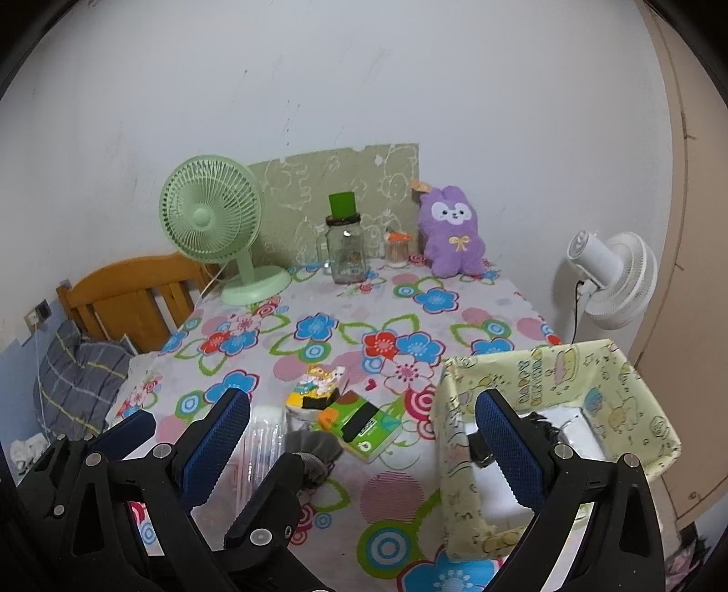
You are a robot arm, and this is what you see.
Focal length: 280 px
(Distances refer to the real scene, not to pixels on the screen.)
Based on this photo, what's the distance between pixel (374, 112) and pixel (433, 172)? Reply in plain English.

Roughly 20.0 cm in a straight line.

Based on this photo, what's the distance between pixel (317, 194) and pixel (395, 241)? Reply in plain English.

Roughly 22.6 cm in a straight line.

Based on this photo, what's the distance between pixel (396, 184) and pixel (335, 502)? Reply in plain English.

Roughly 63.0 cm in a straight line.

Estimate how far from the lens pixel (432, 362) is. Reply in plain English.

Close to 36.1 cm.

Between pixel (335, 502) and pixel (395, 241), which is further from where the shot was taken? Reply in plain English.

Pixel (395, 241) is the farther one.

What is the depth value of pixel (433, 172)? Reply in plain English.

Depth: 59.4 cm.

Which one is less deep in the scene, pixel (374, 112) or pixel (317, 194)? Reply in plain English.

Pixel (374, 112) is in front.

